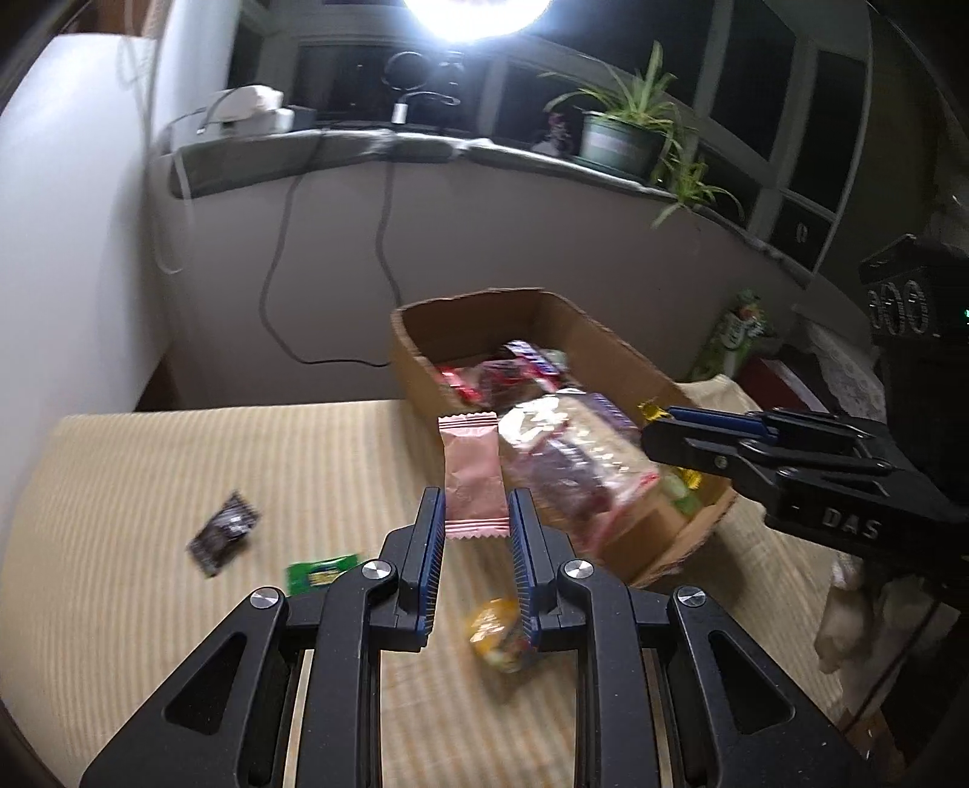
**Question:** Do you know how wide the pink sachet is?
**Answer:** The pink sachet: about 1.9 centimetres.

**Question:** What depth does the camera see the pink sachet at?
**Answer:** Close to 12.1 centimetres.

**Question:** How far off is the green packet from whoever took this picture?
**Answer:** The depth is 17.0 centimetres.

